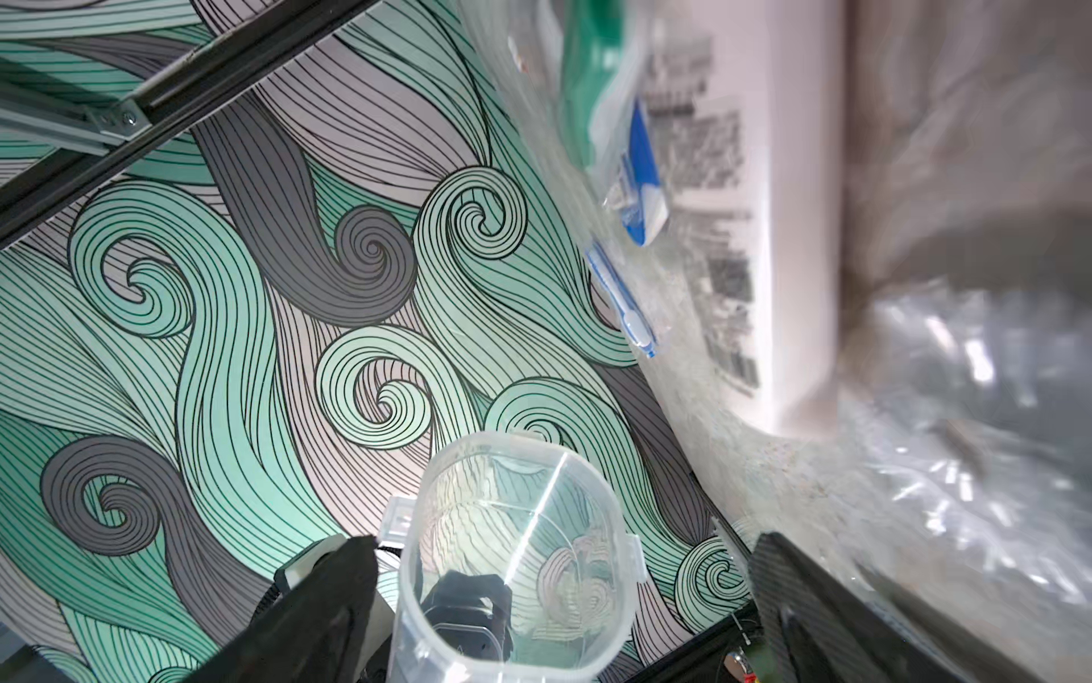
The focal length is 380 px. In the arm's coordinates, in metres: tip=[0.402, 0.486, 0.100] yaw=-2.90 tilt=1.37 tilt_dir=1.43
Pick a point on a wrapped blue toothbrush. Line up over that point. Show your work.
Wrapped blue toothbrush: pixel (623, 302)
Going straight down, the gripper lands at: (891, 372)
Gap right in the image: about -0.036 m
Gap up in the image: about -0.238 m (measured in the arm's xy plane; from this camera angle, the point appears above the landing spot)
Image right, in the arm's axes = (cos(yaw), sin(yaw)) = (cos(-2.90), sin(-2.90)) = (-0.971, -0.239)
Image up, in the arm's axes = (-sin(yaw), cos(yaw)) = (0.239, -0.971)
Move = gap right * image right + gap up * image up = -0.036 * (-0.971, -0.239) + (-0.238) * (0.239, -0.971) = (-0.022, 0.240) m
New position = tip + move = (0.402, 0.486) + (-0.022, 0.240) = (0.380, 0.726) m
Length of the move = sqrt((-0.022)^2 + 0.240^2) = 0.241 m
Lined up already (within 0.02 m)? 0.241 >= 0.02, so no
